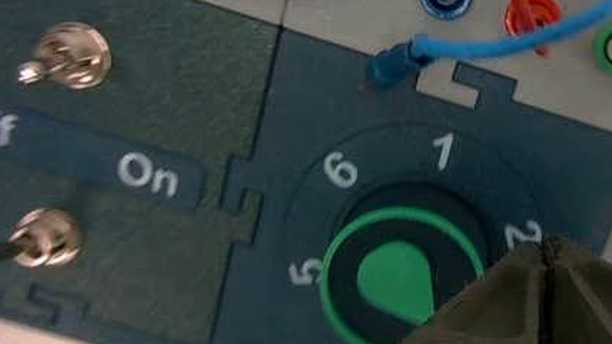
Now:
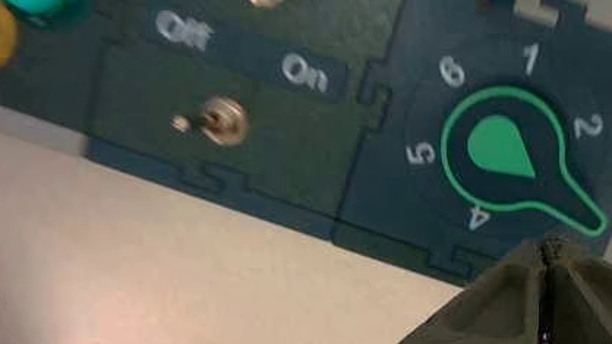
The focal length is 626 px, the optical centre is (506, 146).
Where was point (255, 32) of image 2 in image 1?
[76, 124]
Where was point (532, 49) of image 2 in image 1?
[444, 139]
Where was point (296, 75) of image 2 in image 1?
[136, 178]
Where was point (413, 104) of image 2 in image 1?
[293, 211]
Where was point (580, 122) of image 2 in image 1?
[512, 229]
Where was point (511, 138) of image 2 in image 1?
[414, 269]
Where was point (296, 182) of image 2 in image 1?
[151, 308]
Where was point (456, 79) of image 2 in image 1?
[347, 180]
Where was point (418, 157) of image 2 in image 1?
[304, 276]
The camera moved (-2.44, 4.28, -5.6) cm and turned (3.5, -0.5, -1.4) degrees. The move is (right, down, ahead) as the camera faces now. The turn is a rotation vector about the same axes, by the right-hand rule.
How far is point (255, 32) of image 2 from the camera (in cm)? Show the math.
In image 1: (76, 124)
Lens distortion: small
Without the rotation = (76, 124) rotated by (-3.5, 0.5, 1.4) degrees = (85, 152)
Shift in x = 85 − 255 = -170 px
Pixels from centre = 85 − 506 = -421 px
Depth = (focal length × move right − pixels from centre × move ahead) / shift = (626 × (-2.44) − (-421) × (-5.6)) / (-170) = (-1527.44 − 2357.6) / (-170) = -3885.04 / (-170) = 22.9 cm
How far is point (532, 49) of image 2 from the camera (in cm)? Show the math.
In image 1: (444, 139)
Lens distortion: small
Without the rotation = (444, 139) rotated by (-3.5, 0.5, 1.4) degrees = (449, 176)
Shift in y = 176 − 49 = 127 px
Pixels from centre = 176 − 146 = 30 px
Depth = (focal length × move down − pixels from centre × move ahead) / shift = (626 × 4.28 − 30 × (-5.6)) / 127 = (2679.28 − (-168)) / 127 = 2847.28 / 127 = 22.4 cm
